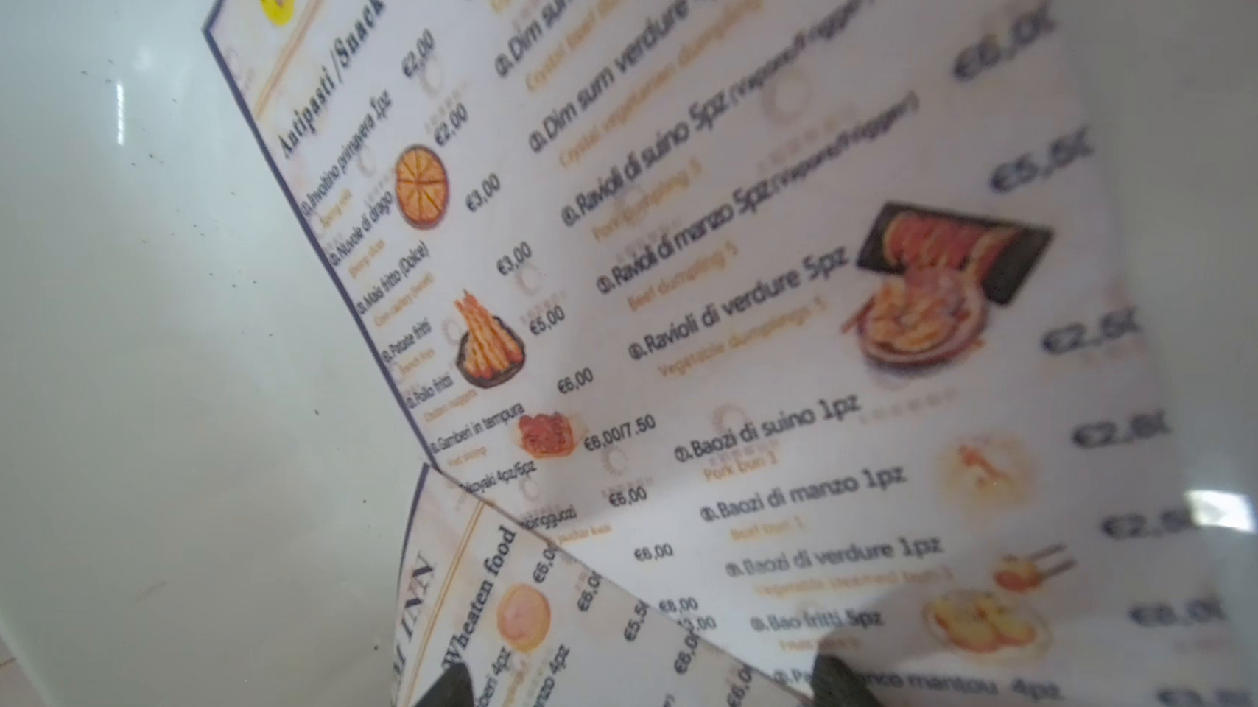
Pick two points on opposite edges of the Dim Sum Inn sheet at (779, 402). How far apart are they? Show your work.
Actual size ≈ 14.7 cm
Opposite edges: (420, 505), (1131, 302)
Apparent size = √((1131 − 420)² + (505 − 302)²) = 739 px
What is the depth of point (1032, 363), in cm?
6.2
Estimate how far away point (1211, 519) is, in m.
0.058
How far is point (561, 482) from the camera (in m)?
0.110
